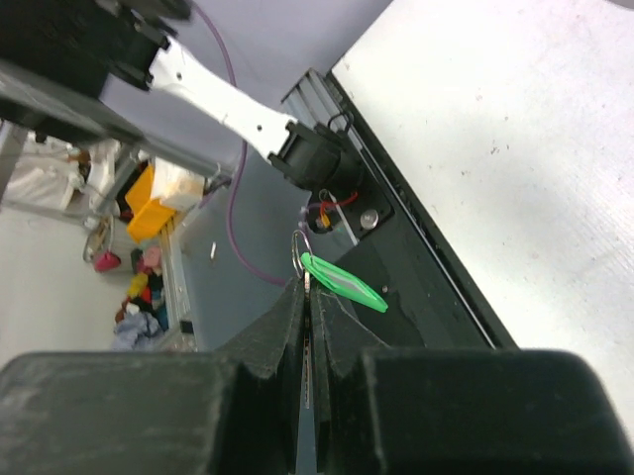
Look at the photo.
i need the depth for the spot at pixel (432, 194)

51.5 cm.

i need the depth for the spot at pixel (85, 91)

16.4 cm.

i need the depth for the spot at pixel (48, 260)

238.7 cm.

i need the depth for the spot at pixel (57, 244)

250.4 cm.

